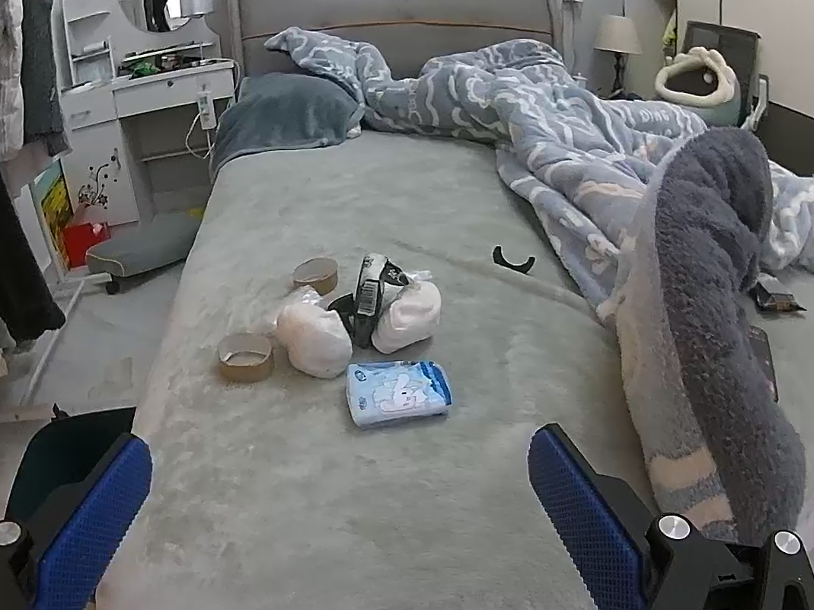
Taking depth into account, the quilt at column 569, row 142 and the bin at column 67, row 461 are 99 centimetres apart.
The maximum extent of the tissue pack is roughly 8 centimetres.
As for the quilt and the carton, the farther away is the quilt.
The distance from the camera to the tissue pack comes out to 34 centimetres.
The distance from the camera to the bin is 58 centimetres.
